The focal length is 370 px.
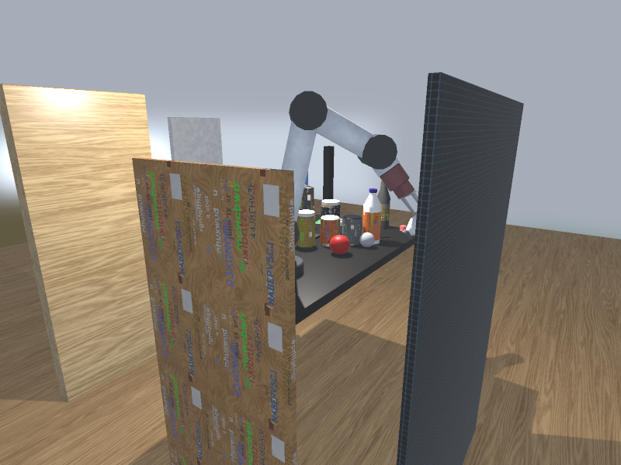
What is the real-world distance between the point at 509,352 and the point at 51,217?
2.607 metres

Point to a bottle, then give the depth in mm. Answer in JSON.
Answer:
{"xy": [372, 215], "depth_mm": 1425}

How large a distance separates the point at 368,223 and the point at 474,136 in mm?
665

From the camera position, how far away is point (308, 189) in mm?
1586

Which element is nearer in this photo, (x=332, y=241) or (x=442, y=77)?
(x=442, y=77)

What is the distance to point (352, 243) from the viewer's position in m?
1.428

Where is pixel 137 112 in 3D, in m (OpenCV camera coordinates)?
(-0.898, -0.621, 1.937)

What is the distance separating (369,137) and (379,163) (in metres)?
0.084

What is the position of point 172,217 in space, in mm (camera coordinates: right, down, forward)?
(-390, -43, 1059)

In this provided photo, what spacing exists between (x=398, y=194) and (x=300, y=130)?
1.227 ft

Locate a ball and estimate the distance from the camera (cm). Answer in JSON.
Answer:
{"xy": [366, 239], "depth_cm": 139.0}

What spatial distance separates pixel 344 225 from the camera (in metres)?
1.426

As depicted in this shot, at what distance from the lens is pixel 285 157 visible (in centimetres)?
107.5

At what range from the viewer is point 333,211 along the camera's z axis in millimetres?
1508

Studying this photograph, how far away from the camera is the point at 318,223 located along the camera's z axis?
176.5 centimetres

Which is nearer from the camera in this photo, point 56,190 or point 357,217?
point 357,217

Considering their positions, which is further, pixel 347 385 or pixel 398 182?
pixel 347 385

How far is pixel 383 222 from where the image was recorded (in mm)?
1661

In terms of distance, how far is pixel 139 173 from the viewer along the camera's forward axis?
1108 millimetres
